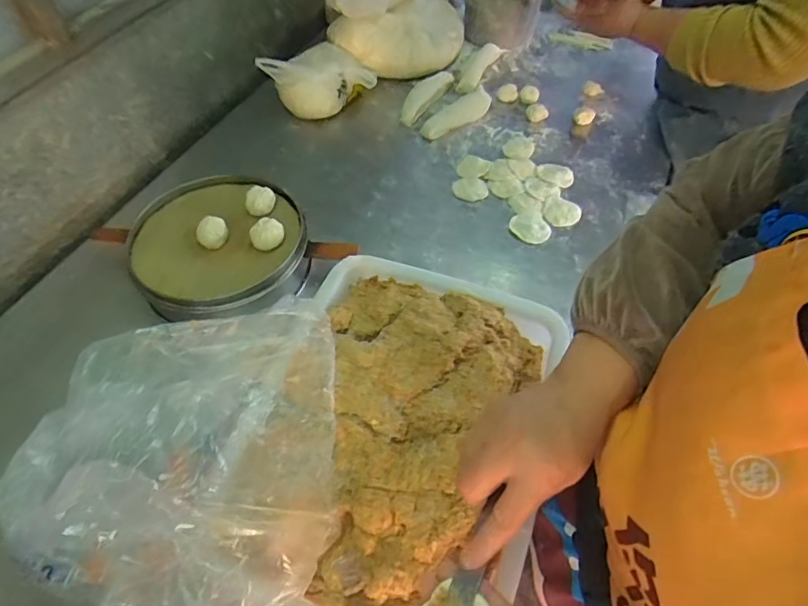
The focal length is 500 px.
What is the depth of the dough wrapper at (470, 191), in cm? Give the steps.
Endpoints: (451, 190), (488, 190)
True size ≈ 6.2 cm
Apparent size = 488 - 451 = 37 px
Distance from the camera = focal length × true size / apparent size = 500 × 6.2 / 37 = 83.8 cm
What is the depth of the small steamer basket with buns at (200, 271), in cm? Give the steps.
Endpoints: (91, 235), (357, 252)
True size ≈ 38.3 cm
Apparent size = √((357 - 91)² + (252 - 235)²) = 267 px
Distance from the camera = focal length × true size / apparent size = 500 × 38.3 / 267 = 71.7 cm
